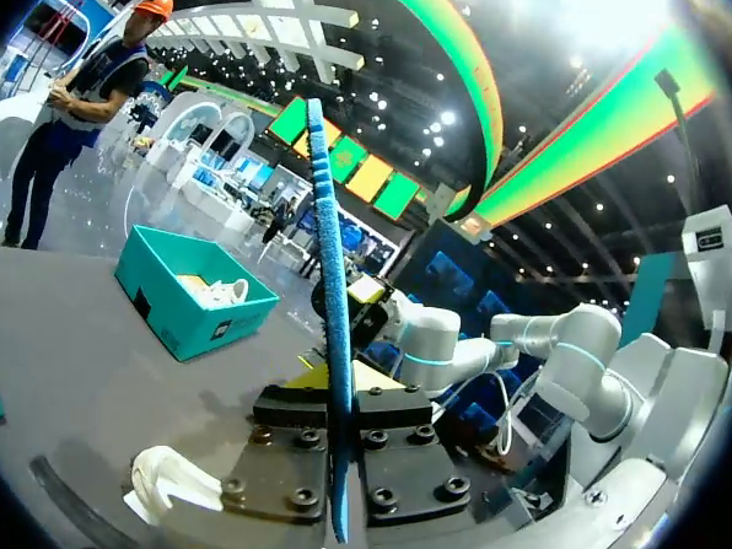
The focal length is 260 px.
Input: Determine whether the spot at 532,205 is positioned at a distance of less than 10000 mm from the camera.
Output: yes
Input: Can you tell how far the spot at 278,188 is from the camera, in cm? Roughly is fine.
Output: 685 cm
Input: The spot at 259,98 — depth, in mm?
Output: 6611 mm
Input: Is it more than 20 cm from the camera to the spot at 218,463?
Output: yes
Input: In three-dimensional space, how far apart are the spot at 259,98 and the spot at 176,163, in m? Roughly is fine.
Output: 4.25 m
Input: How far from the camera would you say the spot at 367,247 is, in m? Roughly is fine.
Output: 7.04 m
